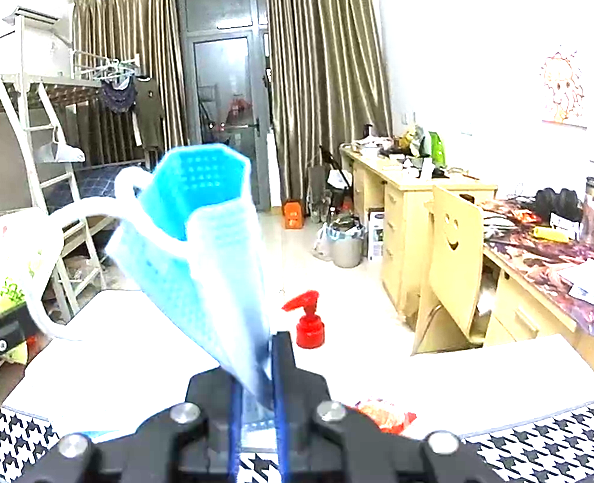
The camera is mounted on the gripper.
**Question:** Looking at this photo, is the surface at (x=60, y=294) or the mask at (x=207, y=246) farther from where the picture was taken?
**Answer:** The surface at (x=60, y=294).

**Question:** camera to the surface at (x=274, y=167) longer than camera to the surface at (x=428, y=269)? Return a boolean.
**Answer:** True

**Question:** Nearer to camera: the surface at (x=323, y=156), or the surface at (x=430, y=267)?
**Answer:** The surface at (x=430, y=267).

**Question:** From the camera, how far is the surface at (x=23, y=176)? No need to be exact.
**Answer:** 8 feet.

